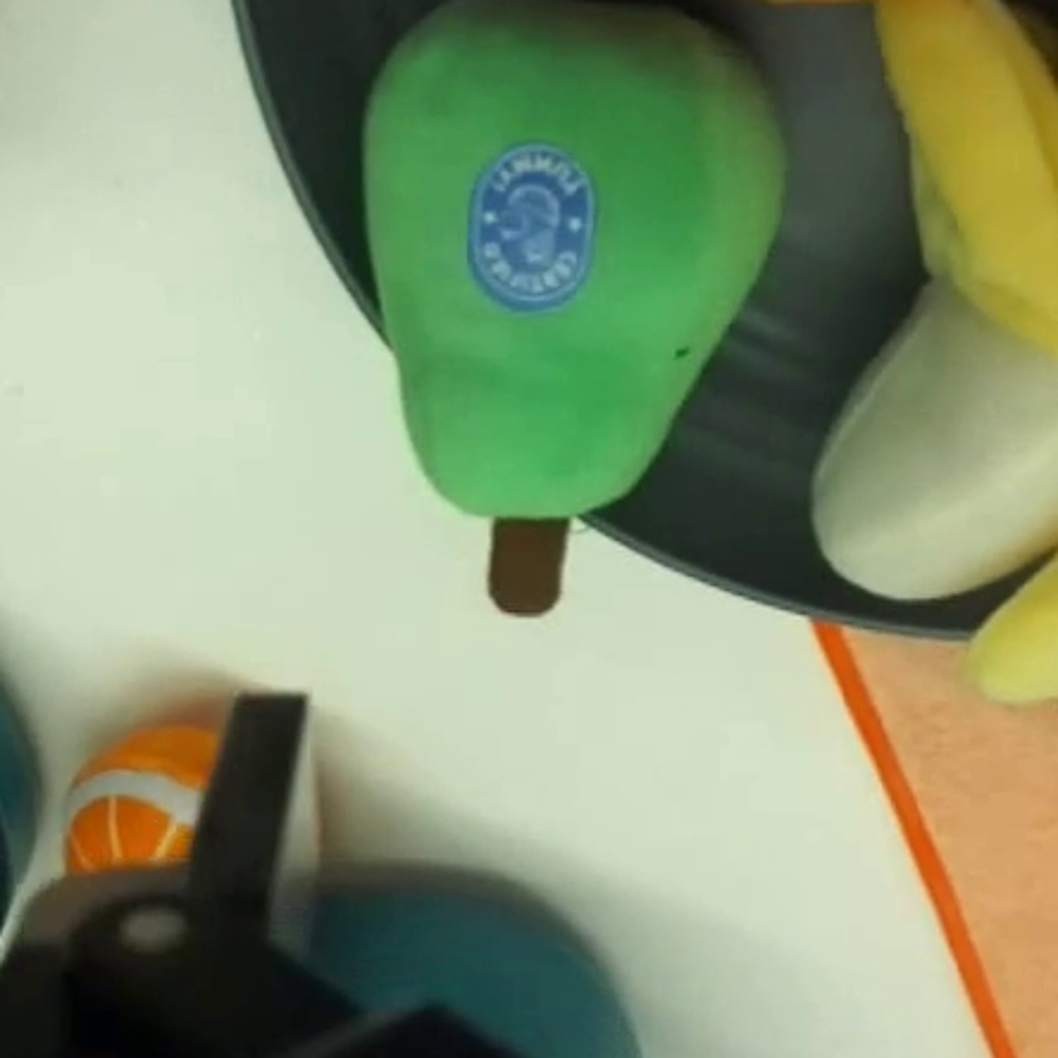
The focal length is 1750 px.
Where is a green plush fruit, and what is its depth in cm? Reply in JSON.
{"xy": [577, 144], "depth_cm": 24.5}
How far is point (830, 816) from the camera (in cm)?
37.4
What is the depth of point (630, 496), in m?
0.31
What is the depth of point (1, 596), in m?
0.37
